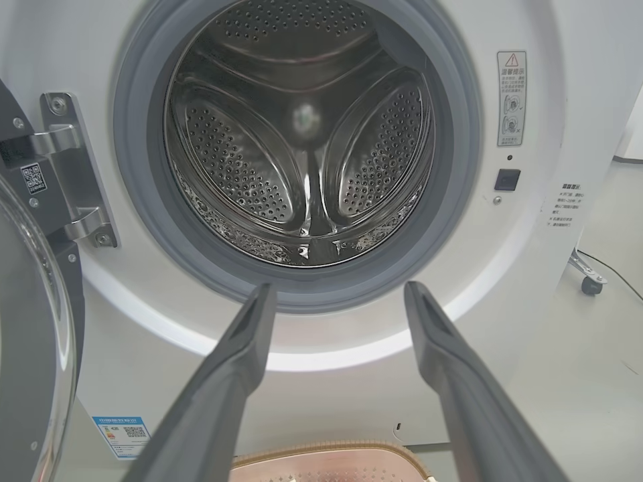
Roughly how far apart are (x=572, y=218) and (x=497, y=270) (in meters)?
0.09

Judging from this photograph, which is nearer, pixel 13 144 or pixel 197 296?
pixel 13 144

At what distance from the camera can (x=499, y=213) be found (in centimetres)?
30.0

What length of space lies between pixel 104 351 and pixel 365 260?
276mm

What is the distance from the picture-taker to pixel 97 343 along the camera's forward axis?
329 mm

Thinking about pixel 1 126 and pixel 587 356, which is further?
pixel 587 356

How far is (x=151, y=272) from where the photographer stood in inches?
12.30

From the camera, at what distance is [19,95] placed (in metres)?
0.23

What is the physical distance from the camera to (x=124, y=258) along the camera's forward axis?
0.990 ft

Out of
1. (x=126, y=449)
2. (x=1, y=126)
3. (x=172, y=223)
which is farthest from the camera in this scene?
(x=126, y=449)

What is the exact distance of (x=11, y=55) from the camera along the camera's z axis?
0.21 meters

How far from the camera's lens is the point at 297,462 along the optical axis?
1.222 feet

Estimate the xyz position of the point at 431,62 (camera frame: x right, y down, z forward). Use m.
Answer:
(0.080, -0.131, 0.234)

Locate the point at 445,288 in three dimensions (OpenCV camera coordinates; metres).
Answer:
(0.129, 0.050, 0.340)

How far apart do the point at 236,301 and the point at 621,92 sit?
0.39 metres

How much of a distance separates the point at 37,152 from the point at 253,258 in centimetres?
19.8

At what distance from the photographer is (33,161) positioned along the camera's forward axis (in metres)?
0.23

